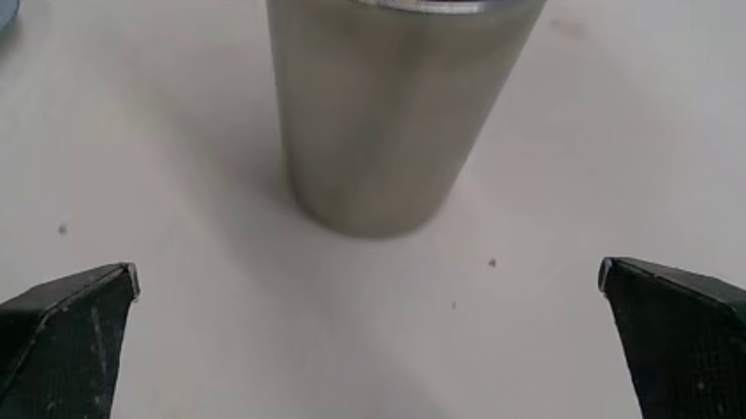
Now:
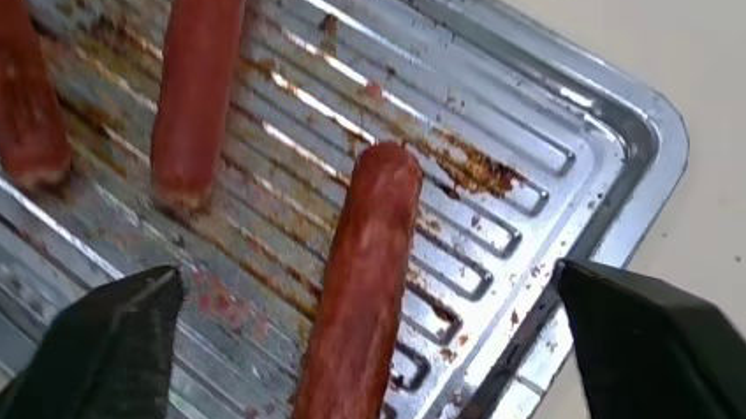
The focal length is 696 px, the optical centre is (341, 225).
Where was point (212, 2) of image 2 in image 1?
out of view
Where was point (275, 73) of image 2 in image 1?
out of view
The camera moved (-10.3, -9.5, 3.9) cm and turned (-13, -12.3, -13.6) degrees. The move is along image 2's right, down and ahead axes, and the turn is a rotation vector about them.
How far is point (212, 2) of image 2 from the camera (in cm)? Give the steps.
Same point in image 1: out of view, so can't triangulate
Depth by eye ≈ 18.5 cm
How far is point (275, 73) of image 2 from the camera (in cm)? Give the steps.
Same point in image 1: out of view, so can't triangulate
Depth by eye ≈ 19.8 cm
